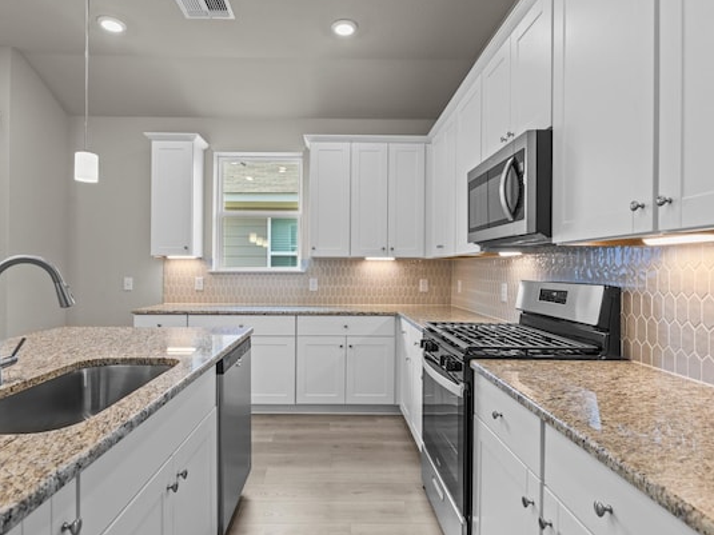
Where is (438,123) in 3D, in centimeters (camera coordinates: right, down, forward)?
(66, -117, 377)

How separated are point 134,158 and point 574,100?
4056mm

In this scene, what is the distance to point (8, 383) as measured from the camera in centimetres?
132

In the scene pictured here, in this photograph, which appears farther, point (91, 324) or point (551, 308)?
point (91, 324)

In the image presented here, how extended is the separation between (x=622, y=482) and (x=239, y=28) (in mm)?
3628

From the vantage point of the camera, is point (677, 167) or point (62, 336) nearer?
point (677, 167)

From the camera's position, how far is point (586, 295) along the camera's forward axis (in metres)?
2.00

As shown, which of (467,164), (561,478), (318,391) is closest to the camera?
(561,478)

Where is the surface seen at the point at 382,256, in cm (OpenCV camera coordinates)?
(23, -10, 419)

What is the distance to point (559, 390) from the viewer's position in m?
1.36

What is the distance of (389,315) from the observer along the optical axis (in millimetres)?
3940

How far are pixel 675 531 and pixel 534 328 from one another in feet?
5.79

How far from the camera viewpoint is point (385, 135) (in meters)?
4.31

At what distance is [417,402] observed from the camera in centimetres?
310

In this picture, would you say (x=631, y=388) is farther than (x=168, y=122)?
No

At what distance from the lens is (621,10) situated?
136 centimetres

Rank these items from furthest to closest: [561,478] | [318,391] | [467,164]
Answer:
[318,391] > [467,164] > [561,478]

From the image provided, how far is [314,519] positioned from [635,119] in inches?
86.3

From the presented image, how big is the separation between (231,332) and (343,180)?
2168 mm

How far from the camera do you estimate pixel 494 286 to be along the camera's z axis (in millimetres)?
3399

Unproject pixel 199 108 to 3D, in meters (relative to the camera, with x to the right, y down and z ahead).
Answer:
(-1.50, -1.51, 4.31)

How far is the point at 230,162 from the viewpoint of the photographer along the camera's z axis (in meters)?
4.52

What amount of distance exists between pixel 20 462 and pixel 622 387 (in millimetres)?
1513
